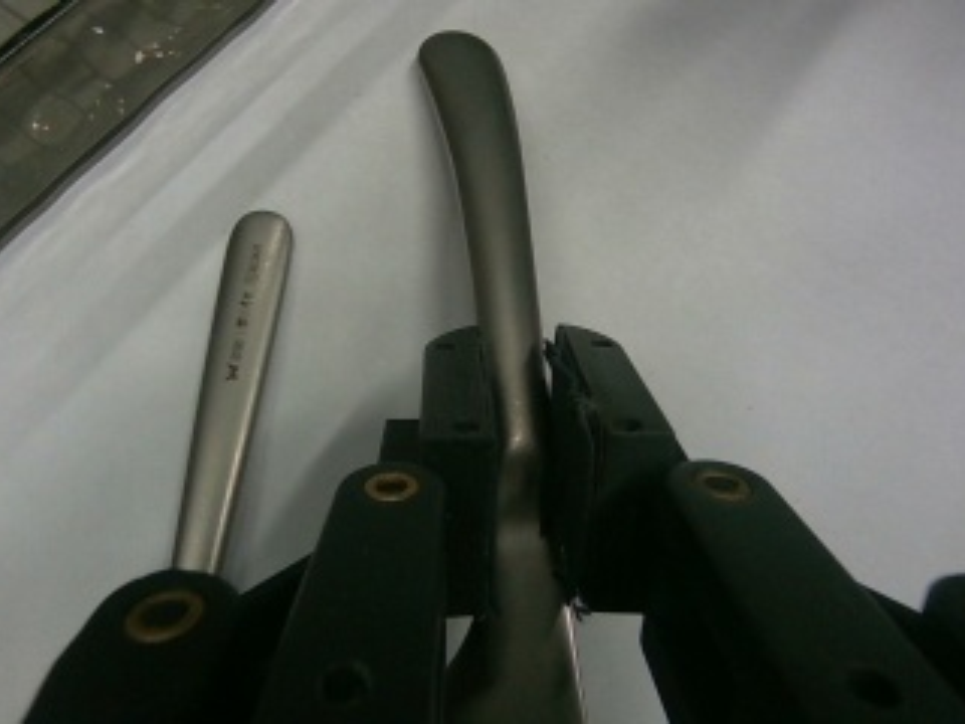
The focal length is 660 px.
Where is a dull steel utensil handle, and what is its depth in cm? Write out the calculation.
Location: (257, 257)
Edge pixels: (202, 386), (258, 397)
Apparent span = √((258 − 202)² + (397 − 386)²) = 57 px
Real span ≈ 1.1 cm
Depth = focal length × real span ÷ apparent span = 660 × 1.1 ÷ 57 = 12.7 cm
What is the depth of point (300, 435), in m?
0.12
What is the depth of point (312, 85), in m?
0.15
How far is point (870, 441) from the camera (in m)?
0.13
